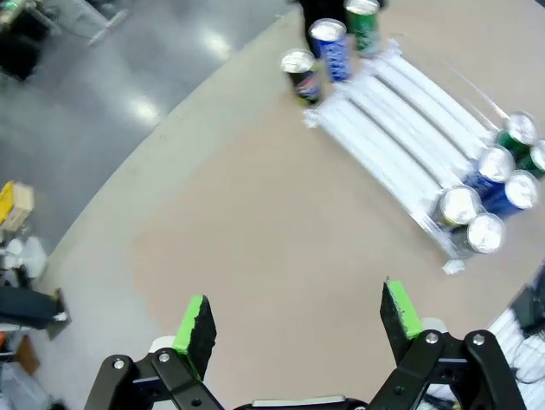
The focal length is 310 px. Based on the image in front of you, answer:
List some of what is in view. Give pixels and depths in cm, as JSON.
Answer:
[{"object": "can rack", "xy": [401, 126], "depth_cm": 51.7}]

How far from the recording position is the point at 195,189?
0.620 m

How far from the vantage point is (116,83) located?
210.5cm

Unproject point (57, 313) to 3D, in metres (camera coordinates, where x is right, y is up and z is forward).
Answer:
(-1.526, -0.763, 1.761)

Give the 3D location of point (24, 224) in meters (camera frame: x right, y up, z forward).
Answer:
(-2.223, -0.171, 2.183)

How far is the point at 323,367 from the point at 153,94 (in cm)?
198.7

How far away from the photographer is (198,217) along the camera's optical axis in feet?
1.984

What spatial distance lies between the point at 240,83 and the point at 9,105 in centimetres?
350.3

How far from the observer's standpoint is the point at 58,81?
2490 millimetres

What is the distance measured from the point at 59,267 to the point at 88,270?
1.212 feet

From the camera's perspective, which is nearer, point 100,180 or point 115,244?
point 115,244

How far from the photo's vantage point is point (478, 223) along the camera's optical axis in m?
0.344

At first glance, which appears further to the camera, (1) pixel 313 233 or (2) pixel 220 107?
(2) pixel 220 107

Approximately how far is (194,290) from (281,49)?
61.86 inches

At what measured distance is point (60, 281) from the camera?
1.877 metres

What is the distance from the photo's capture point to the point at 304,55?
0.482m

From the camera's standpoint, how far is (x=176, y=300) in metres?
0.583

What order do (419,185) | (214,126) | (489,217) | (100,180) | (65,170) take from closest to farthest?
1. (489,217)
2. (419,185)
3. (214,126)
4. (100,180)
5. (65,170)
